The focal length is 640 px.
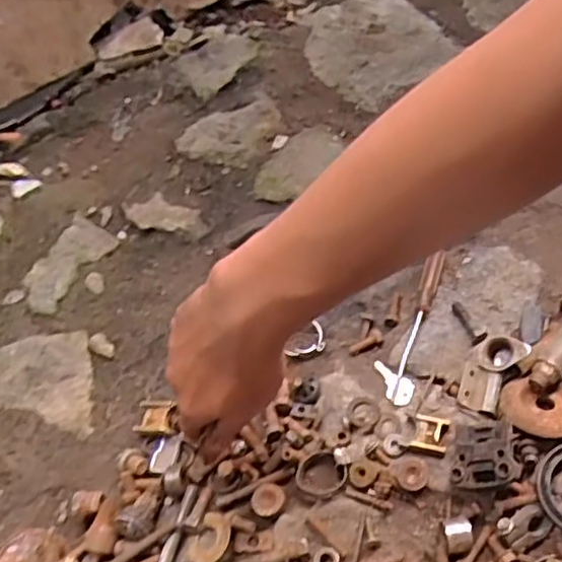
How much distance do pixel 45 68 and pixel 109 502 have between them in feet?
1.75

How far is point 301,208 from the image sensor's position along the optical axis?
11.64 inches

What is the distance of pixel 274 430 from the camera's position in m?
0.53

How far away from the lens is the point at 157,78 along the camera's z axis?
31.53 inches

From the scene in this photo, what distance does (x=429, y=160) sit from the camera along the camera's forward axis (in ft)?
0.80

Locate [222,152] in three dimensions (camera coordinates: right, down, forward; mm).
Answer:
(-59, -135, 712)

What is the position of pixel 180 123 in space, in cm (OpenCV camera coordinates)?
(-10.9, -17.3, 75.2)

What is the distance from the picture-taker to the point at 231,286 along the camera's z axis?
1.089 feet

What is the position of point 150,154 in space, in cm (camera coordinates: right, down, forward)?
(-13.8, -13.5, 73.6)

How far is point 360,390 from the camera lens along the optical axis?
1.759 ft

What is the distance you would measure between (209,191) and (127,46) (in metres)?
0.28

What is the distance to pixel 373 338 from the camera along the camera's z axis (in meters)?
0.56

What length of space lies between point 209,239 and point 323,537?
0.31 meters

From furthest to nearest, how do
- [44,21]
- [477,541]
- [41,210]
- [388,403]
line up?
[44,21]
[41,210]
[388,403]
[477,541]

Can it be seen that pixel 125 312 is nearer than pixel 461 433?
No

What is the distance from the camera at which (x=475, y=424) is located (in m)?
0.50

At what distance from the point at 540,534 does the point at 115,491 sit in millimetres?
342

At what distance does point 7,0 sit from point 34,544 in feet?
1.89

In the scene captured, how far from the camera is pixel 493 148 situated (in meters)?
0.23

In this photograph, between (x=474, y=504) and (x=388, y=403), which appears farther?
(x=388, y=403)

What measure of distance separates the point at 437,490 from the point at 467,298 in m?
0.18

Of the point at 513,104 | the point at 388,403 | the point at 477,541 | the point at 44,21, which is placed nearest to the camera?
the point at 513,104
